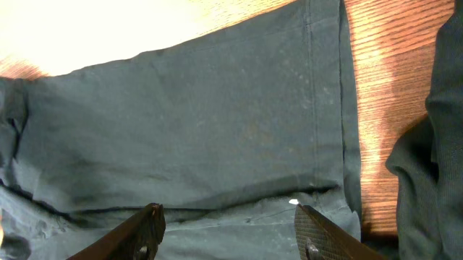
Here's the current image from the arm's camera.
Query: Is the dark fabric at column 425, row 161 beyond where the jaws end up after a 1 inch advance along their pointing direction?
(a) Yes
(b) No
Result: (a)
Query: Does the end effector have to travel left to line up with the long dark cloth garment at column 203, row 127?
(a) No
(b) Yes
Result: (b)
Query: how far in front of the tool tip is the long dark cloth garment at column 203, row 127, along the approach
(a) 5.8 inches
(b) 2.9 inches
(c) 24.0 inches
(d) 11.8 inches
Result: (a)
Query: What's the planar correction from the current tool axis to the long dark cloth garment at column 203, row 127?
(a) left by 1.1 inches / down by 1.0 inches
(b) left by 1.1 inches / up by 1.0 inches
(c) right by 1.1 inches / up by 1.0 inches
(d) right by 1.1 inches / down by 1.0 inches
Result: (a)
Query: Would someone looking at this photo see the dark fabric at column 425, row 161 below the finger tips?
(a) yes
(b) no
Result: (b)
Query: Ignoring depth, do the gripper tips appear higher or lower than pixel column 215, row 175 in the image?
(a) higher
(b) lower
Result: (b)
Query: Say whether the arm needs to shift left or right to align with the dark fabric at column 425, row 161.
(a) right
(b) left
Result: (a)
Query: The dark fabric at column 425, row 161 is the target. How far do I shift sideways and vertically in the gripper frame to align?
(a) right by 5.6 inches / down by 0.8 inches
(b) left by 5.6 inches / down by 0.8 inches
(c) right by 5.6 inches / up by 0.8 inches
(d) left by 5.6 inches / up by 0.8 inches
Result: (a)
